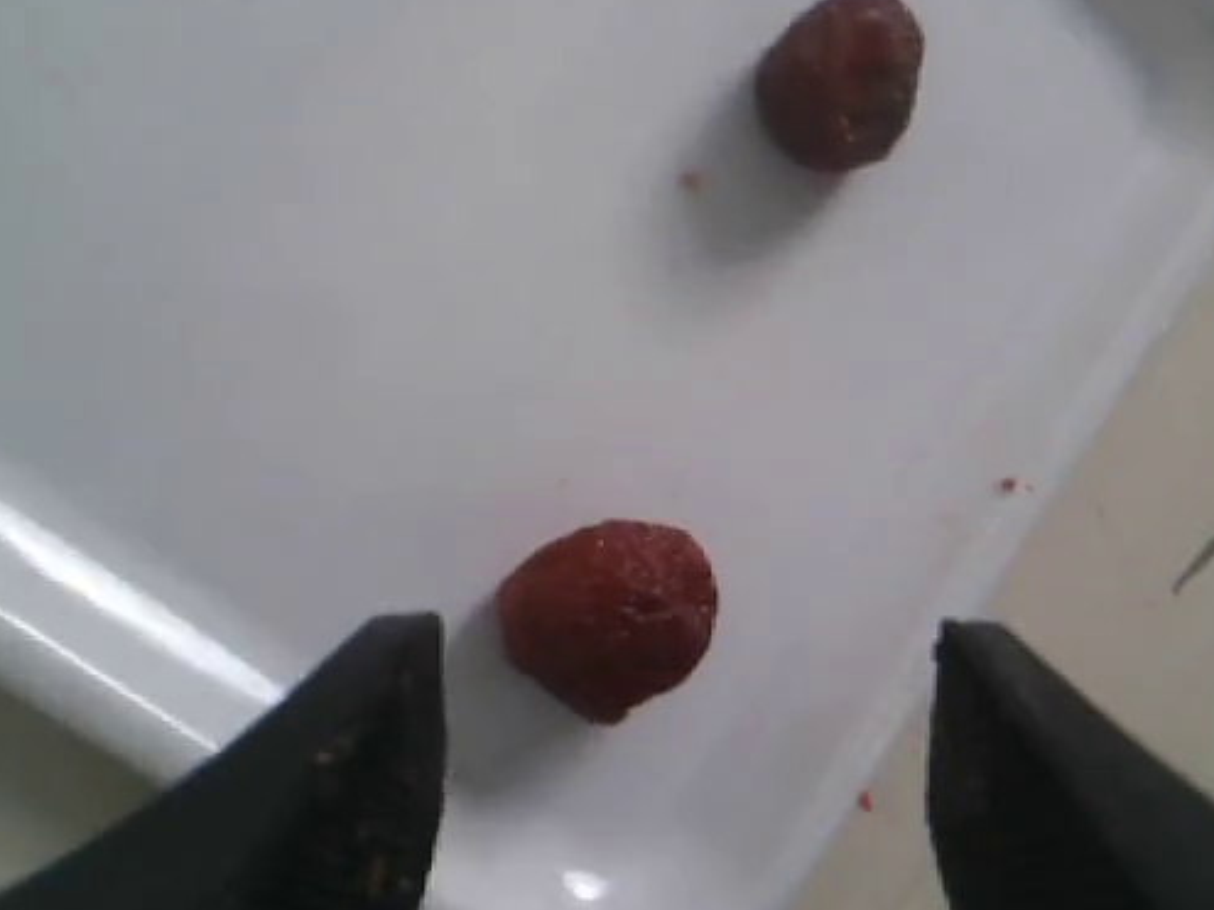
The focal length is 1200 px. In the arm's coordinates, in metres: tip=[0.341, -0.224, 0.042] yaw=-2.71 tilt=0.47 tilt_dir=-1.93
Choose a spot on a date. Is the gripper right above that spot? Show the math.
Date: pixel (607, 619)
Going straight down, the gripper lands at: (605, 625)
Gap right in the image ≈ 0.000 m
Gap up in the image ≈ 0.001 m
Image right, in the arm's axes = (cos(yaw), sin(yaw)) = (cos(-2.71), sin(-2.71)) = (-0.908, -0.418)
Image up, in the arm's axes = (-sin(yaw), cos(yaw)) = (0.418, -0.908)
Move = gap right × image right + gap up × image up = 0.000 × (-0.908, -0.418) + 0.001 × (0.418, -0.908) = (0.000, -0.001) m
New position = tip + move = (0.341, -0.224) + (0.000, -0.001) = (0.341, -0.225) m
Length of the move = √(0.000² + (-0.001)²) = 0.001 m
Lined up (within 0.02 m)? 0.001 < 0.02, so yes
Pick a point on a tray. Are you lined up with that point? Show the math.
Tray: pixel (55, 589)
Going straight down, the gripper lands at: (605, 625)
Gap right in the image ≈ -0.064 m
Gap up in the image ≈ 0.005 m
Image right, in the arm's axes = (cos(yaw), sin(yaw)) = (cos(-2.71), sin(-2.71)) = (-0.908, -0.418)
Image up, in the arm's axes = (-sin(yaw), cos(yaw)) = (0.418, -0.908)
Move = gap right × image right + gap up × image up = -0.064 × (-0.908, -0.418) + 0.005 × (0.418, -0.908) = (0.060, 0.022) m
New position = tip + move = (0.341, -0.224) + (0.060, 0.022) = (0.401, -0.202) m
Length of the move = √(0.060² + 0.022²) = 0.064 m
Lined up (within 0.02 m)? 0.064 ≥ 0.02, so no
